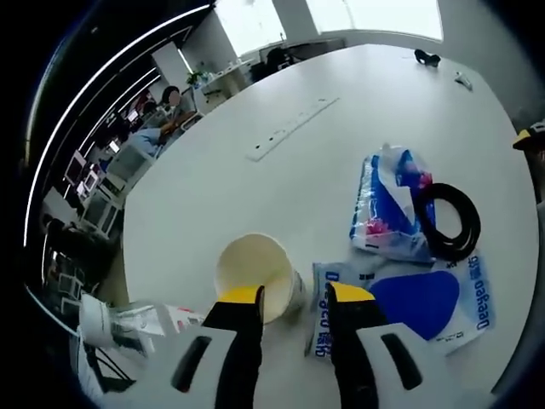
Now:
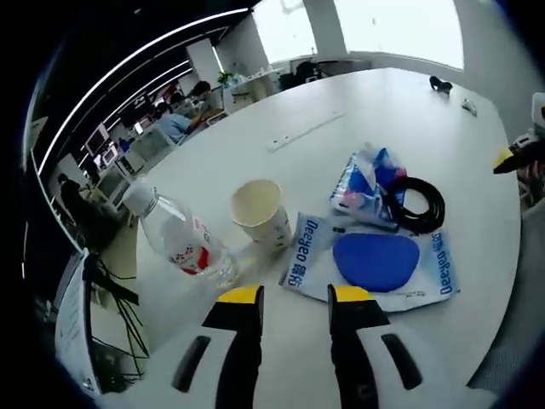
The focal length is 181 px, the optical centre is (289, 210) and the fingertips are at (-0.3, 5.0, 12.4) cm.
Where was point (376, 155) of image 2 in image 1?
[399, 160]
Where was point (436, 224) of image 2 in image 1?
[472, 245]
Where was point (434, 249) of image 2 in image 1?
[471, 276]
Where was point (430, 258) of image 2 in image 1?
[468, 290]
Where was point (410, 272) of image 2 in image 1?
[450, 312]
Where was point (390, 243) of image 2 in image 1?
[427, 282]
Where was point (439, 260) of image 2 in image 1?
[477, 290]
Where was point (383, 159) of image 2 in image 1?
[406, 164]
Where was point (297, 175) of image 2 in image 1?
[295, 195]
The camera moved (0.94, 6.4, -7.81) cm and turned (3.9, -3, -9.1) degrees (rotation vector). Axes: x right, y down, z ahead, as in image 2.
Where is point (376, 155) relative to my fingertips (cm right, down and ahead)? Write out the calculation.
Same point in image 1: (399, 160)
Lens distortion: too large to triangulate
Depth ~ 26.1 cm
Right of the camera ~ 14.2 cm
Down from the camera ~ -8.9 cm
From the fingertips = (right, down, depth) - fingertips = (14.2, -8.9, 26.1) - (-0.3, 5.0, 12.4) = (14.5, -13.9, 13.7) cm
Is that point where the fingertips would close? no
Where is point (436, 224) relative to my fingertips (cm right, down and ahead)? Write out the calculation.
Same point in image 1: (472, 245)
Lens distortion: too large to triangulate
Depth ~ 18.9 cm
Right of the camera ~ 20.3 cm
Down from the camera ~ 2.0 cm
From the fingertips = (right, down, depth) - fingertips = (20.3, 2.0, 18.9) - (-0.3, 5.0, 12.4) = (20.6, -3.0, 6.5) cm
Is that point where the fingertips would close? no
